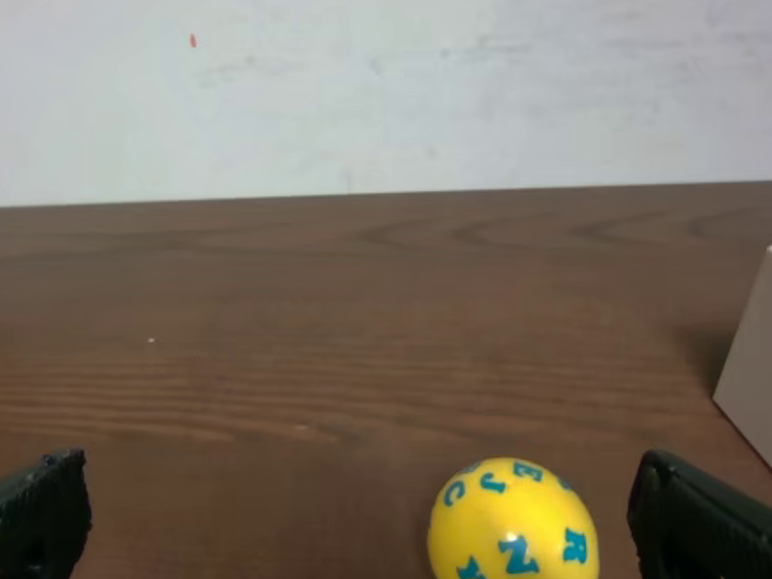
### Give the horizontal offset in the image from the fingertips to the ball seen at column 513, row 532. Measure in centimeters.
5.8 right

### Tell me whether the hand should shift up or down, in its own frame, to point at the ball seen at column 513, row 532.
down

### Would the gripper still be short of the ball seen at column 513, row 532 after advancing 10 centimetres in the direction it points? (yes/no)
No

